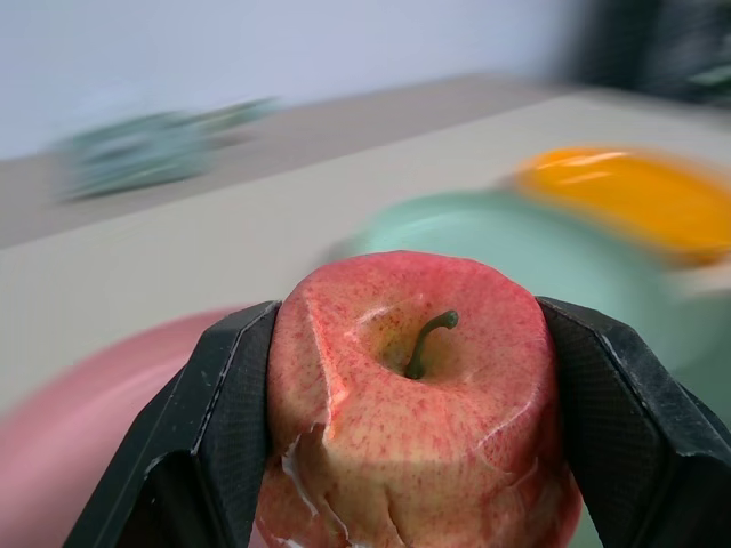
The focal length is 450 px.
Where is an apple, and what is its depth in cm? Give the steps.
Location: (412, 393)
Opposite edges: (267, 399), (556, 399)
Size in pixels = 556 − 267 = 289 px
Physical size ≈ 4.9 cm
Depth = focal length × physical size / size in pixels = 450 × 4.9 / 289 = 7.6 cm
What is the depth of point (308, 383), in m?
0.074
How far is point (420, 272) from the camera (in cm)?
10.2
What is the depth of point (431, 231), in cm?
30.5
